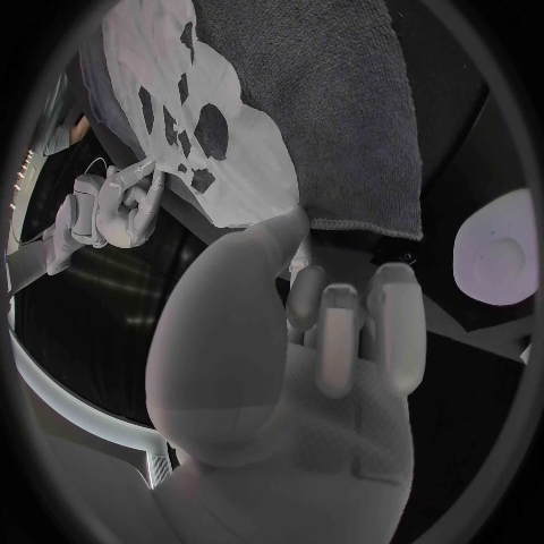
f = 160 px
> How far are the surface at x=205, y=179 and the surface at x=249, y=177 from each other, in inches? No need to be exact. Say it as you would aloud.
Three inches.
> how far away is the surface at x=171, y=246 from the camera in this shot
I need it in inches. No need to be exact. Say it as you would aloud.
Thirty-seven inches.
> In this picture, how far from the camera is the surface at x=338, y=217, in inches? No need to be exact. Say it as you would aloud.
Four inches.
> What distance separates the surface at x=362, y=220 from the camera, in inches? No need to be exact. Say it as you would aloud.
Four inches.
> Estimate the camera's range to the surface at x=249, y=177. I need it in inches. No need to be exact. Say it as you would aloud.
Five inches.
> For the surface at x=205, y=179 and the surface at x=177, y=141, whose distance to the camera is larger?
The surface at x=205, y=179.
